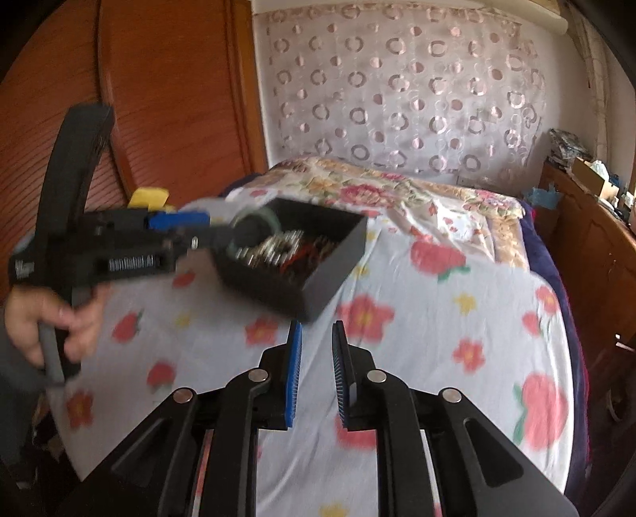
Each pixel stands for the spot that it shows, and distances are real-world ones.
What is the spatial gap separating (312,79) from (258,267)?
2085mm

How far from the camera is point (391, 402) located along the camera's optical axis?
6.4cm

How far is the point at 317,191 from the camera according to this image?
1073mm

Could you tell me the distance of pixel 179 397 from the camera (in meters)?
0.06

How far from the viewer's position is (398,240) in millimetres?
317

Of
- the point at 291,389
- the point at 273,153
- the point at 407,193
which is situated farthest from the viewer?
the point at 273,153

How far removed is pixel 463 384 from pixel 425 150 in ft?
6.38

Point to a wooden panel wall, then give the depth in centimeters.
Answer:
(159,100), 63.6 centimeters

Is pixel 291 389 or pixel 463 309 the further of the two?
pixel 463 309

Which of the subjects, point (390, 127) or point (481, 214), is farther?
point (390, 127)

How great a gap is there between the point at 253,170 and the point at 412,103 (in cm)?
128.5

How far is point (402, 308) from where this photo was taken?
0.760 ft

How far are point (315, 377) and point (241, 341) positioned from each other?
0.256ft

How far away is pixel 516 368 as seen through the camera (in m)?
0.16

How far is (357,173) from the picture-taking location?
1242 mm

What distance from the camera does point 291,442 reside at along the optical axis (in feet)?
0.47

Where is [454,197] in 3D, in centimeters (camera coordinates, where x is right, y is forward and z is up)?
(66.7, 101.6, 34.2)

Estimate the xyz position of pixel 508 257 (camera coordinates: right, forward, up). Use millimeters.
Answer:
(670, 662, 38)
